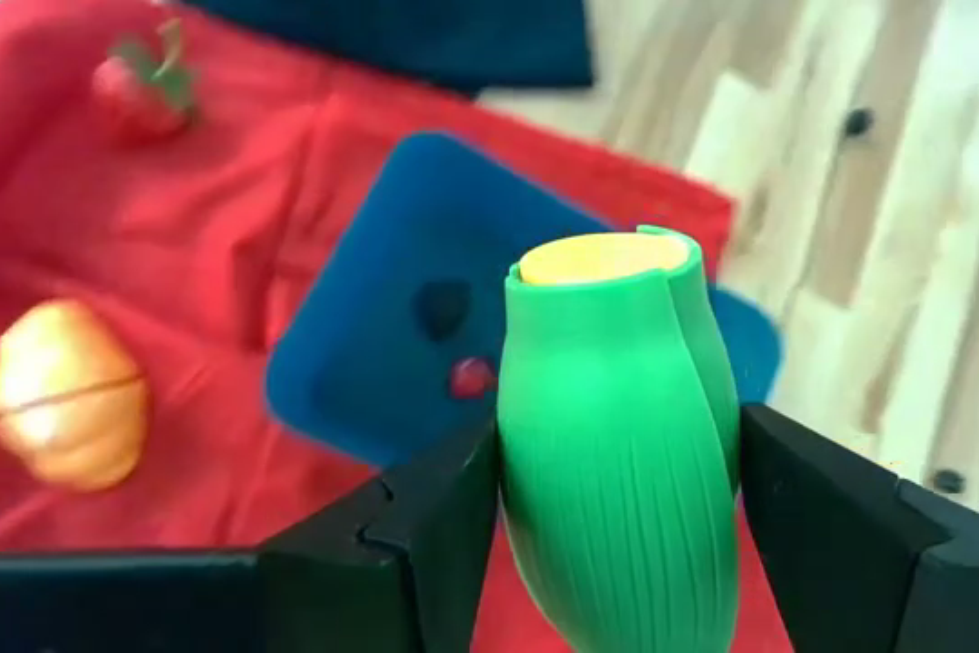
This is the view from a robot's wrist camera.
- In which direction and by how much should the end effector translate sideways to align with the red cloth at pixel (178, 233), in m? Tell me briefly.
- I'd say 0.19m left.
- The small red strawberry at pixel (142, 89) - right of the hand or not? Reply YES or NO.
- NO
- Please estimate how far the red cloth lies ahead of the gripper tips along its pointing axis. I need it in m. Tell me briefly.
- 0.16m forward.
- How far away along the pointing direction is the small red strawberry at pixel (142, 89) from the gripper fingertips, in m? Tell me briefly.
- Still 0.16m.
- In the gripper's frame of reference, is the small red strawberry at pixel (142, 89) up or down from the jaws' axis, and how much, in m? Tell me briefly.
- That's 0.07m up, gripper frame.
